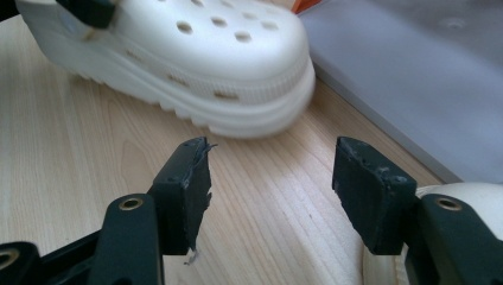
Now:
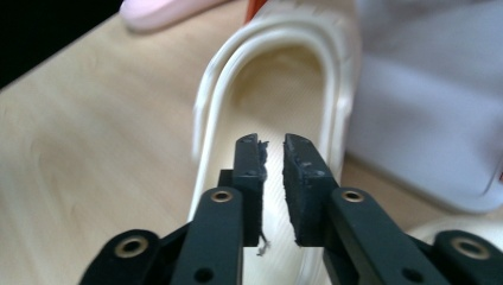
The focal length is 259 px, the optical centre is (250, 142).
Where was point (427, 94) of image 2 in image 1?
[475, 82]
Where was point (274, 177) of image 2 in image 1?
hidden
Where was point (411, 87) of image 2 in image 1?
[460, 71]
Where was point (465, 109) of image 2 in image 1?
out of view
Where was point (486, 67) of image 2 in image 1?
out of view
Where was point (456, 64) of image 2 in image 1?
out of view
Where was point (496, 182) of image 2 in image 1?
out of view
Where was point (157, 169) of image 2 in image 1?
hidden
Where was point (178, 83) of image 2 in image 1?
hidden
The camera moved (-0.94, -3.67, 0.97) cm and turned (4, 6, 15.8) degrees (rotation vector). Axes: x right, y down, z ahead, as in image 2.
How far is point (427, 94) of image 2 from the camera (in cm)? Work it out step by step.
Match in image 1: (475, 82)
Lens distortion: small
With the camera's turn undone = (475, 82) rotated by (-4, -6, -15.8) degrees = (408, 55)
Shift in y = 55 - 94 = -39 px
Pixels from centre = 55 - 142 = -87 px
Depth = (focal length * move down - pixels from centre * move ahead) / shift = (259 * (-3.67) - (-87) * 0.97) / (-39) = (-950.53 - (-84.39)) / (-39) = -866.14 / (-39) = 22.2 cm
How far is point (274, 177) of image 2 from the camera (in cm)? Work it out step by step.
Match in image 1: hidden, so can't triangulate
Estimated depth ≈ 20.7 cm
